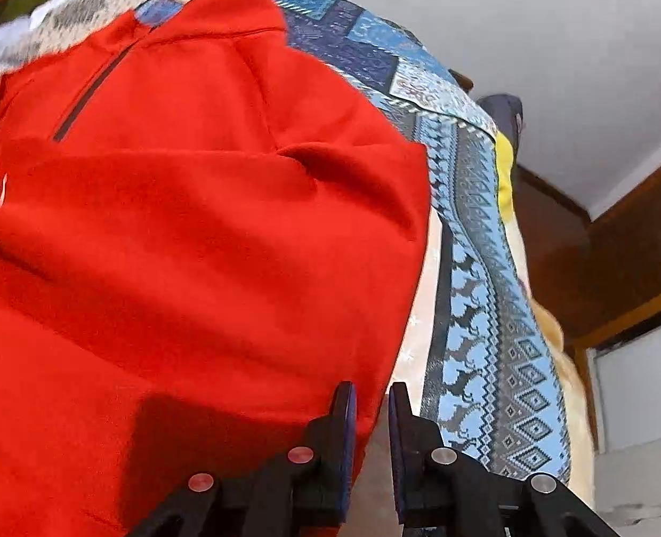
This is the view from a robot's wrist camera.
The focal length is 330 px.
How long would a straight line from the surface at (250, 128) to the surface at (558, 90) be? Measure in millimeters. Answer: 1603
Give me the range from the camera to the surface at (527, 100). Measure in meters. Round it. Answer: 1.18
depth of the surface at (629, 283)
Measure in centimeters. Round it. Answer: 118
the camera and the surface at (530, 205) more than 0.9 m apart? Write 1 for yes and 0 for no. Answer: 1
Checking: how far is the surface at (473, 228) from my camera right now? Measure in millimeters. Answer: 221
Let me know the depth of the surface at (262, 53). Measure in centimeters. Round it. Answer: 19
